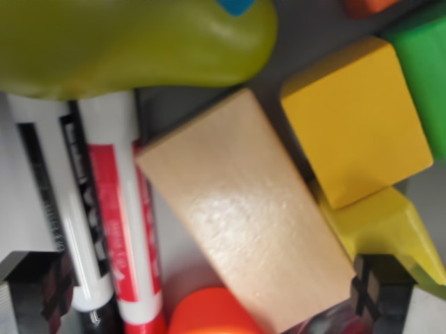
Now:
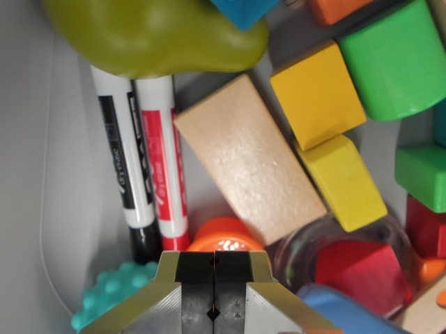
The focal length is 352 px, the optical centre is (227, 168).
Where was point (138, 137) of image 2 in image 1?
[81, 182]
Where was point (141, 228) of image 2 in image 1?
[92, 311]
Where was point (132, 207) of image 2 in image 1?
[76, 284]
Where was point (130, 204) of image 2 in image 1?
[73, 281]
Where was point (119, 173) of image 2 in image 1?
[55, 236]
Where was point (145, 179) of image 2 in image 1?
[96, 242]
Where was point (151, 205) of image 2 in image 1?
[106, 277]
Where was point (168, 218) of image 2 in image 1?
[132, 299]
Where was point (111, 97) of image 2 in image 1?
[33, 124]
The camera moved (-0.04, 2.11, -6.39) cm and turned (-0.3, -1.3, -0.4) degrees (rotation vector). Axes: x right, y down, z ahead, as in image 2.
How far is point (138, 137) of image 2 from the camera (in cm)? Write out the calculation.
In image 1: (81, 182)
Lens distortion: small
Corrected for the turn = (81, 182) rotated by (0.3, 1.3, 0.4) degrees = (90, 179)
Shift in x = 90 - 138 = -48 px
Pixels from centre = 90 - 227 = -137 px
Depth = (focal length × move right - pixels from centre × move ahead) / shift = (352 × (-0.04) - (-137) × (-6.39)) / (-48) = (-14.08 - 875.43) / (-48) = -889.51 / (-48) = 18.5 cm
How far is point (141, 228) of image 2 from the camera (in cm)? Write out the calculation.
In image 1: (92, 311)
Lens distortion: small
Corrected for the turn = (92, 311) rotated by (0.3, 1.3, 0.4) degrees = (100, 307)
Shift in y = 307 - 228 = 79 px
Pixels from centre = 307 - 168 = 139 px
Depth = (focal length × move down - pixels from centre × move ahead) / shift = (352 × 2.11 - 139 × (-6.39)) / 79 = (742.72 - (-888.21)) / 79 = 1630.93 / 79 = 20.6 cm
